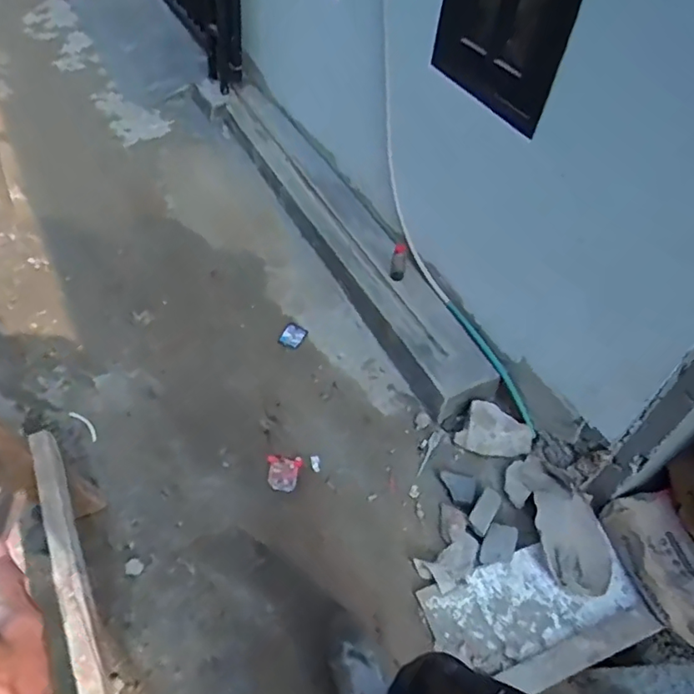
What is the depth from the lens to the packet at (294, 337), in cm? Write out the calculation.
Opposite edges: (299, 325), (286, 347)
Physical size across the view ≈ 8.6 cm
Size in the image = √((299 - 286)² + (347 - 325)²) = 26 px
Focal length ≈ 560 px
Depth = focal length × physical size / size in the image = 560 × 8.6 / 26 = 185.2 cm
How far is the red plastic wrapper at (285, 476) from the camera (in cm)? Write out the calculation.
Opposite edges: (285, 456), (285, 492)
Physical size across the view ≈ 9.9 cm
Size in the image = 492 - 456 = 36 px
Depth = focal length × physical size / size in the image = 560 × 9.9 / 36 = 154.0 cm
